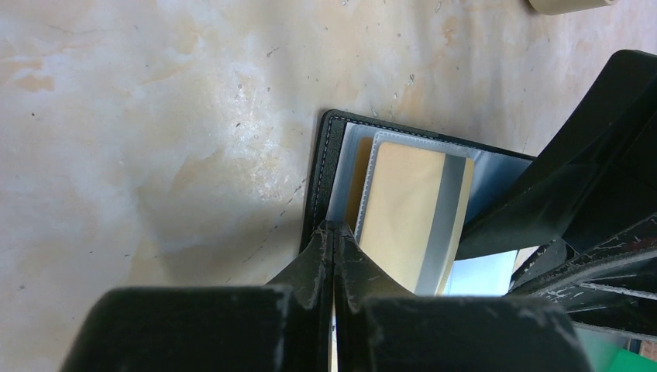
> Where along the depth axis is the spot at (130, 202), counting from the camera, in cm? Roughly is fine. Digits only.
10
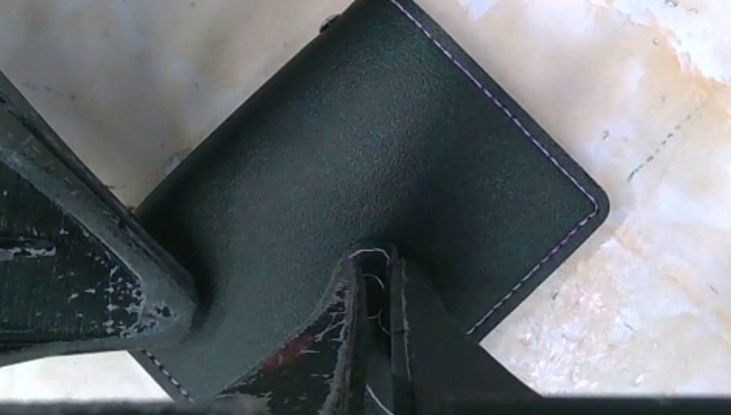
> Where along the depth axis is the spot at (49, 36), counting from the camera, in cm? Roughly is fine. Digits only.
17
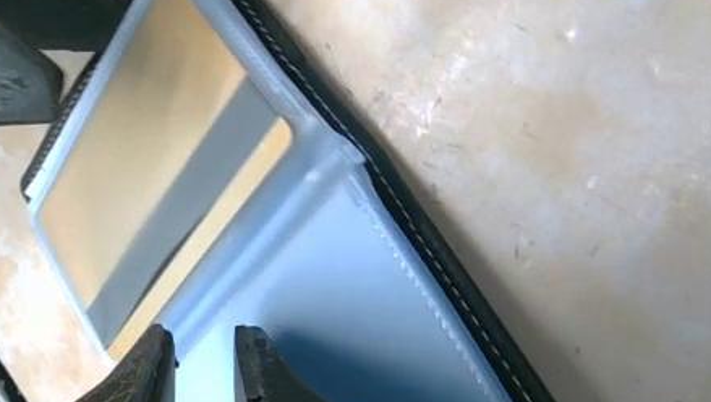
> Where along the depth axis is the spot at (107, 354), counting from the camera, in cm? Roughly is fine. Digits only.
19
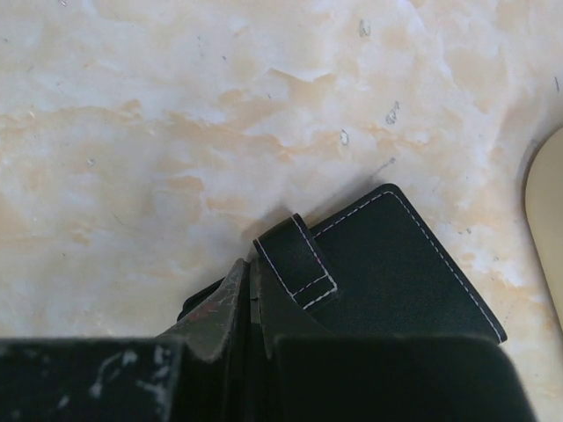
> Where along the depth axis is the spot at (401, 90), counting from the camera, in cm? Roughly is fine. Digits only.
17
